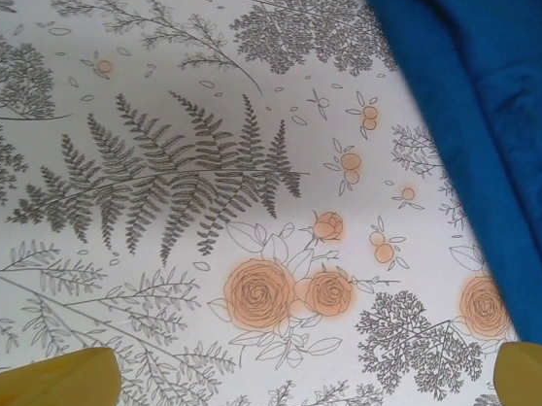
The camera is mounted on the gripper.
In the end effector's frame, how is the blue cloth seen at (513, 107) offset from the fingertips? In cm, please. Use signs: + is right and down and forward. 14.6, -3.1, 20.2
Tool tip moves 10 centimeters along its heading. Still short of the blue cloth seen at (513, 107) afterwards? yes
